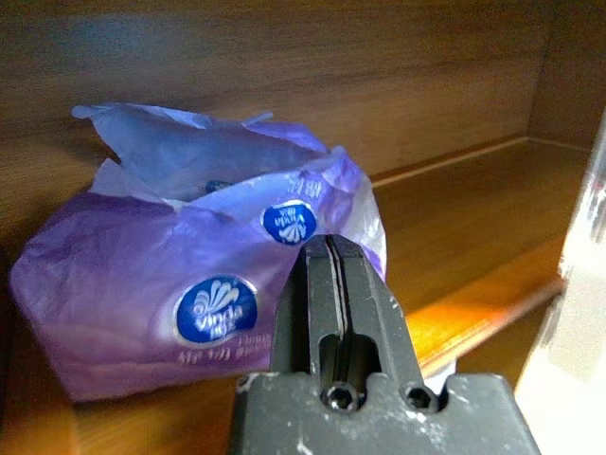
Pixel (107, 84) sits 8.1 inches from the camera.
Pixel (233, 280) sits 4.5 inches from the camera.
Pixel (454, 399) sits 2.4 inches from the camera.
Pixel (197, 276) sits 4.8 inches from the camera.
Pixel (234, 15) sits 8.9 inches from the camera.
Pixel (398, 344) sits 2.8 inches from the camera.
